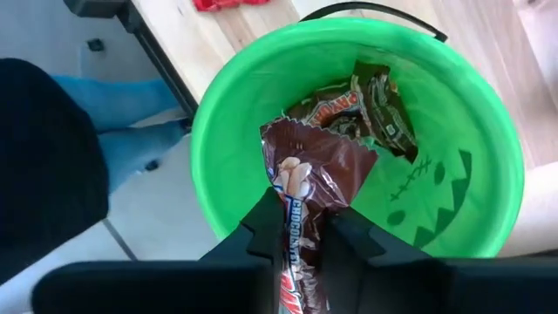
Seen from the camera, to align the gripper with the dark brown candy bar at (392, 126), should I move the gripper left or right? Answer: Right
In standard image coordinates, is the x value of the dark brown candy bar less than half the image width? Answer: No
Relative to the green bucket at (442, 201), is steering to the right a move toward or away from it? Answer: Toward
